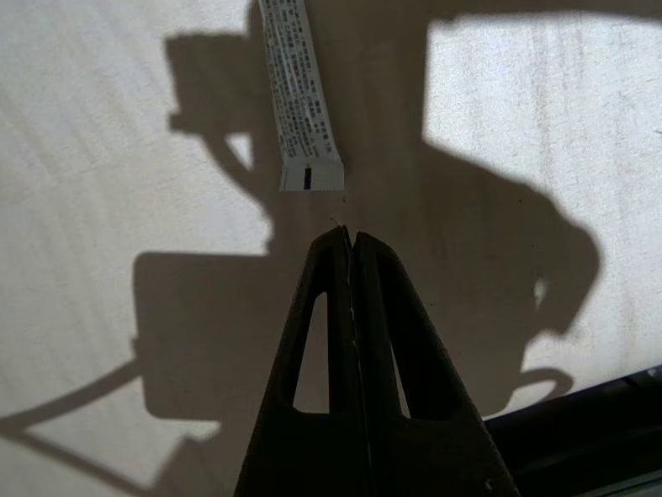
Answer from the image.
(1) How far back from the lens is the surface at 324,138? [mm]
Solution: 141 mm.
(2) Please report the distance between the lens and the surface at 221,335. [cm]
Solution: 15.9 cm.
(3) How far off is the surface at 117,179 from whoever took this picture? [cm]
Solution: 14.5 cm.
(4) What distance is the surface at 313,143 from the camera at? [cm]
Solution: 14.1 cm.
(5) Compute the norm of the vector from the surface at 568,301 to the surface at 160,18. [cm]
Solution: 13.2 cm.
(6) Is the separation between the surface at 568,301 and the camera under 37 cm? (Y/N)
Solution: Y.
